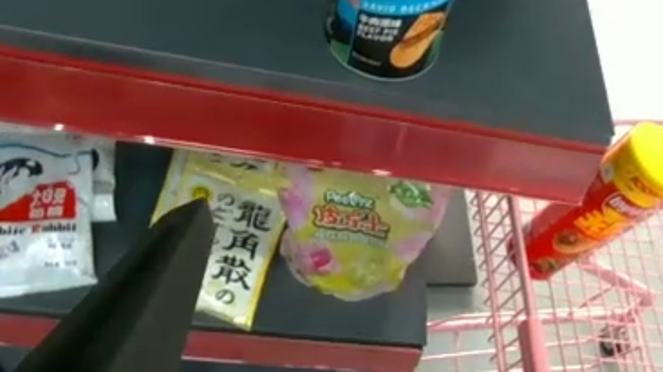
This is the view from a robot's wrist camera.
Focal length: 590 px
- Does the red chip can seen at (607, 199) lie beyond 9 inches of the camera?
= yes
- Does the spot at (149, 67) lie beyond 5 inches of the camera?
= yes
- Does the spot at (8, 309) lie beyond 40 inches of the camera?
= no
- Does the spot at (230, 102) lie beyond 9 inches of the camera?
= yes
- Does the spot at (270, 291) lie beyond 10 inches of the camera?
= yes
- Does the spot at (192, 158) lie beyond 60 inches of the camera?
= no
